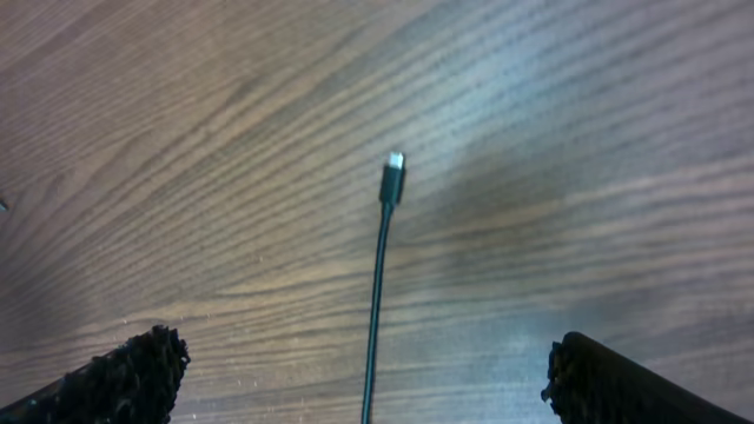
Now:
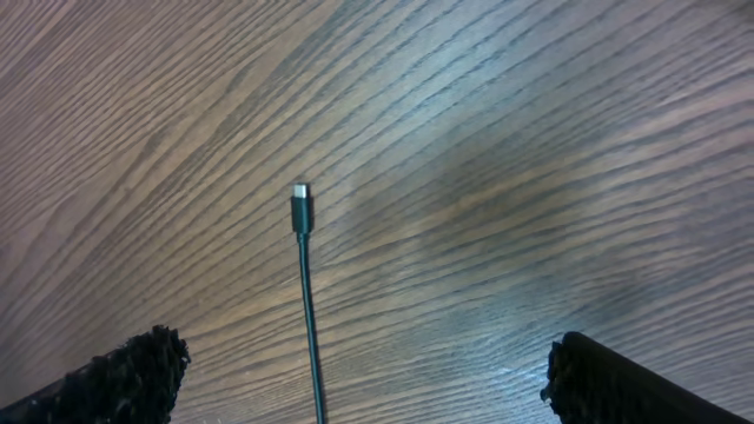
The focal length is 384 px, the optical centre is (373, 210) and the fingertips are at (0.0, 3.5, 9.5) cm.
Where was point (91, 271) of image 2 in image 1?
[152, 209]
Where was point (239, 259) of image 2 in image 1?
[312, 221]
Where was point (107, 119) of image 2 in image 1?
[203, 57]
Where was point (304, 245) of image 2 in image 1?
[387, 216]
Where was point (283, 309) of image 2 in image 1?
[348, 279]
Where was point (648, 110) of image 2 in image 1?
out of view
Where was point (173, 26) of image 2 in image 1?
out of view
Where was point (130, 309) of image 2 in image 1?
[185, 254]
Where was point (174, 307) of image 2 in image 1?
[232, 260]
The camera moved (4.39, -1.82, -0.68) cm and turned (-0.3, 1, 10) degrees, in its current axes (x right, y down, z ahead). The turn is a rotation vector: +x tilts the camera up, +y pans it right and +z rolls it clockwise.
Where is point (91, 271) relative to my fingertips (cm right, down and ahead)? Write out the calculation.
Same point in image 1: (152, 209)
Lens distortion: small
With the camera's turn undone = (152, 209) rotated by (0.3, -1, -10) degrees = (146, 246)
Disparity in x = 146 − 91 = 55 px
Pixels from centre = 146 − 373 = -227 px
Depth = (focal length × move right − pixels from centre × move ahead) / disparity = (384 × 4.39 − (-227) × (-0.68)) / 55 = (1685.76 − 154.36) / 55 = 1531.4 / 55 = 27.8 cm
Right of the camera ≈ -20.8 cm
Down from the camera ≈ 4.5 cm
Offset = (right, down, depth) − fingertips = (-20.8, 4.5, 27.8) − (0.0, 3.5, 9.5) = (-20.8, 1.0, 18.3) cm
Is that point where the fingertips would close? no
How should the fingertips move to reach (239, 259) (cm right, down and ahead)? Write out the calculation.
Same point in image 1: (312, 221)
Lens distortion: small
With the camera's turn undone = (312, 221) rotated by (0.3, -1, -10) degrees = (308, 230)
Disparity in x = 308 − 239 = 69 px
Pixels from centre = 308 − 373 = -65 px
Depth = (focal length × move right − pixels from centre × move ahead) / disparity = (384 × 4.39 − (-65) × (-0.68)) / 69 = (1685.76 − 44.2) / 69 = 1641.56 / 69 = 23.8 cm
Right of the camera = (x − centre x) × depth / focal length = (239 − 373) × 23.8 / 384 = -8.3 cm
Down from the camera = (y − centre y) × depth / focal length = (259 − 210) × 23.8 / 384 = 3.0 cm
Offset = (right, down, depth) − fingertips = (-8.3, 3.0, 23.8) − (0.0, 3.5, 9.5) = (-8.3, -0.5, 14.3) cm
Is that point where the fingertips would close? no
